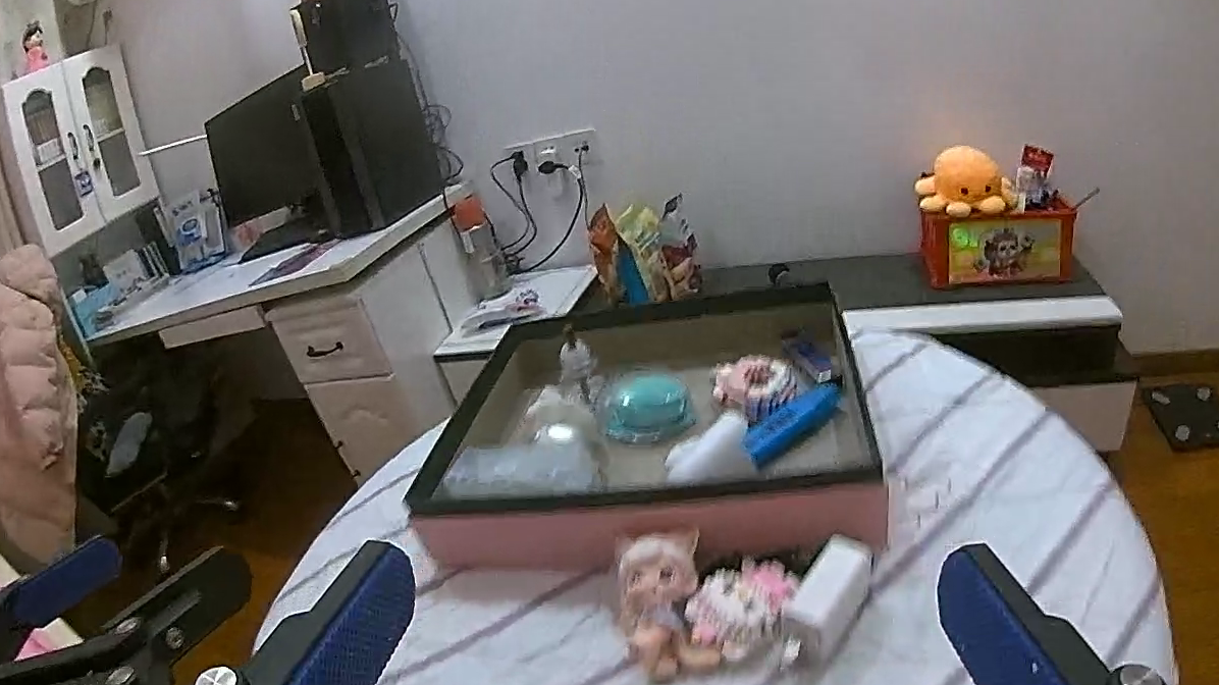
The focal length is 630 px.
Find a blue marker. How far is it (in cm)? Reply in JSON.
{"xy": [792, 425], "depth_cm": 40.7}
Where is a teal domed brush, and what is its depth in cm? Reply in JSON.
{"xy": [649, 410], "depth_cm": 44.1}
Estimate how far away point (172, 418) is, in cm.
147.1
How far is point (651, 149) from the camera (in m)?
1.409
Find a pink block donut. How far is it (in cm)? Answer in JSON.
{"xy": [753, 382], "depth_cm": 44.7}
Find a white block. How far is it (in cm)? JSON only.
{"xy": [830, 596], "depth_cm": 26.6}
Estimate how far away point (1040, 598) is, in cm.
26.4
